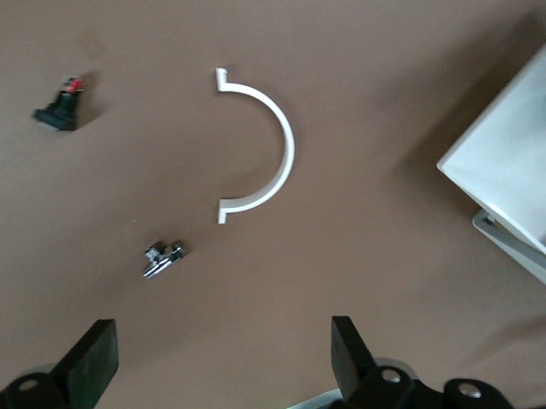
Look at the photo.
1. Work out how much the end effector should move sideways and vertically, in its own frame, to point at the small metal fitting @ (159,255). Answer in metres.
left 0.112, then down 0.057
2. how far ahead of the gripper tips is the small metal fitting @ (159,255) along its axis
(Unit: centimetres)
32.5
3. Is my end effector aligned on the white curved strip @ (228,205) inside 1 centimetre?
no
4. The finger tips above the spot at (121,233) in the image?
no
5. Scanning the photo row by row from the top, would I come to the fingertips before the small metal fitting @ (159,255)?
no
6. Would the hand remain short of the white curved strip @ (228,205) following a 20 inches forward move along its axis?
no
